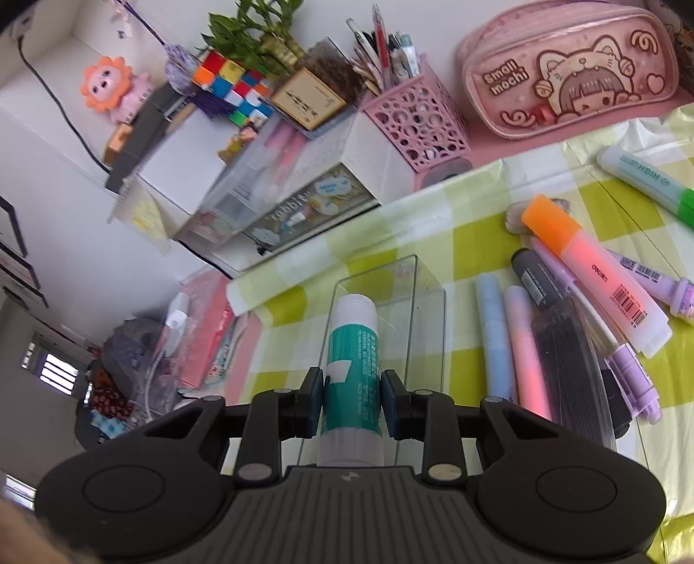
Which one is farther, camera-wise: pixel <513, 545> or pixel <177, 93>?

pixel <177, 93>

How far would I have to move to get from pixel <177, 93> to pixel <387, 121> in a straight line?

about 24.9 centimeters

distance from camera to pixel <355, 160>?

about 24.1 centimeters

What's the spatial distance between pixel <513, 545> and pixel <460, 35>?

about 36.6 centimeters

the depth at pixel <460, 35>?

about 22.5 centimeters

Guess how far pixel <387, 121> is from the lens.

about 27.6 centimeters

